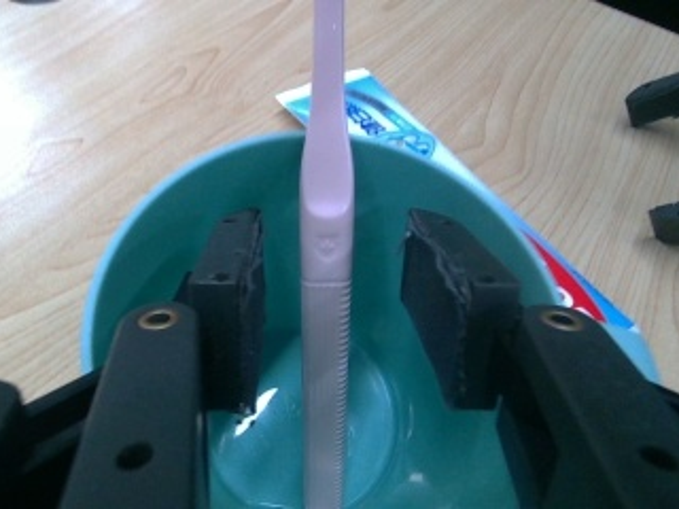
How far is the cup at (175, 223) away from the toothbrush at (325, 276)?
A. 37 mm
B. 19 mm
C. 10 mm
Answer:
A.
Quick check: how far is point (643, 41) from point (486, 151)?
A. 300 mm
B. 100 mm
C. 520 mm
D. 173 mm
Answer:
D.
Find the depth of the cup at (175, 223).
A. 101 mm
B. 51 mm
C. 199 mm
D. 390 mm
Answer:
A.
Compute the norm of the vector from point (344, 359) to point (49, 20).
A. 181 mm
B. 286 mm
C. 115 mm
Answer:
B.
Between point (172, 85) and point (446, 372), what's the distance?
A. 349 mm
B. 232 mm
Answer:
B.
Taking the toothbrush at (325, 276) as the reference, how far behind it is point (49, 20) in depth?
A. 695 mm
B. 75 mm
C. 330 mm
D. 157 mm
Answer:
D.
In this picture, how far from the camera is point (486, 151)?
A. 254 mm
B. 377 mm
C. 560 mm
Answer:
A.
